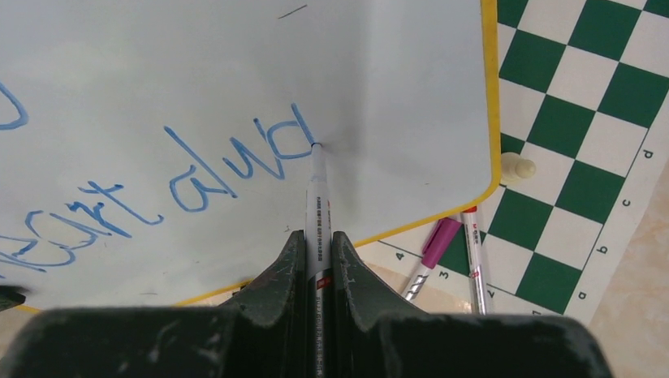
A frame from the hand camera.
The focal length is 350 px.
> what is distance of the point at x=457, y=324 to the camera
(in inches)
Roughly 1.3 in from the viewpoint.
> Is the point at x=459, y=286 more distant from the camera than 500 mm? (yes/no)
No.
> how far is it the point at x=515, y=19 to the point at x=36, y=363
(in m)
I get 0.309 m.
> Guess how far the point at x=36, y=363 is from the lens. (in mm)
Maybe 30 mm.
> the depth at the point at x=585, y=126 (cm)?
Roughly 25.3 cm from the viewpoint.
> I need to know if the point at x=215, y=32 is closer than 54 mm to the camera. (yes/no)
No.
